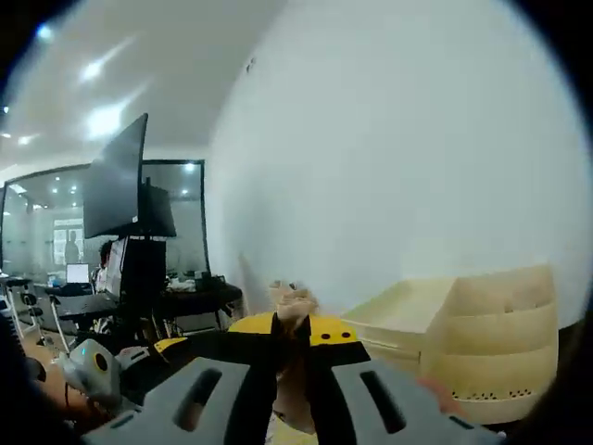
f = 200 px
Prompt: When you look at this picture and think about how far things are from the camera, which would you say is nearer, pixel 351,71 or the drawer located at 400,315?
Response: drawer located at 400,315

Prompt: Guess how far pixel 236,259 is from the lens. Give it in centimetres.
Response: 127.1

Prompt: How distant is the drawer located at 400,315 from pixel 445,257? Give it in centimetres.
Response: 17.7

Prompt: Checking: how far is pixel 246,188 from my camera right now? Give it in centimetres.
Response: 106.2

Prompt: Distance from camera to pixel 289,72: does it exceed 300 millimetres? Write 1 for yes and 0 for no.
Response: 1

